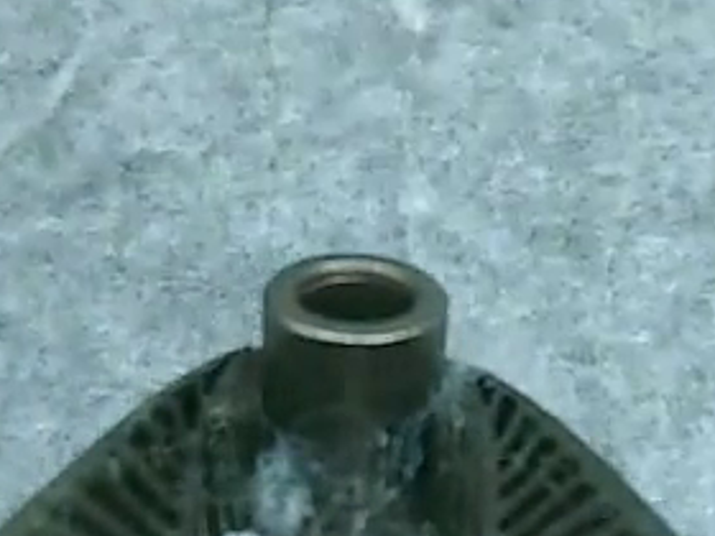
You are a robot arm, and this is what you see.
[INFO] the sleeve at [353, 310] depth estimate (centimeters): 12.0
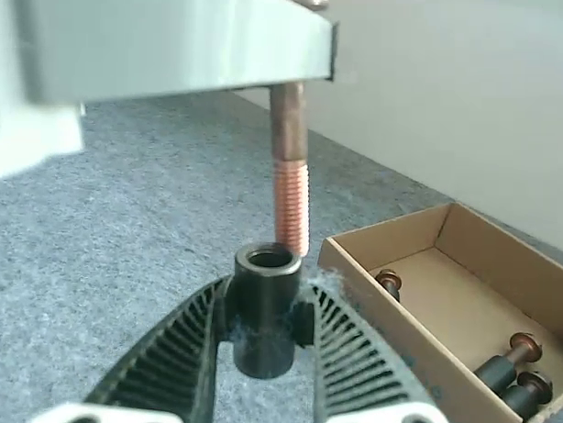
[INFO] point [332, 346] depth estimate (centimeters): 9.6
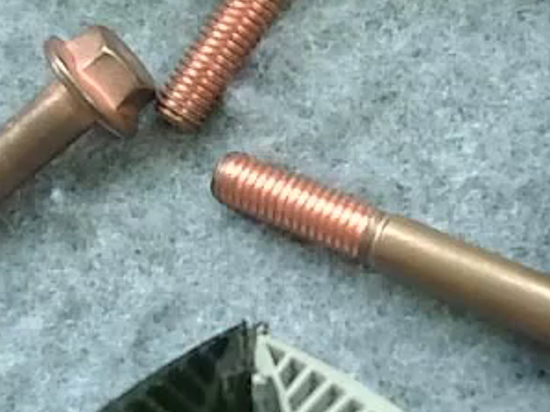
[INFO] the bolt at [449, 274] depth estimate (centimeters): 12.8
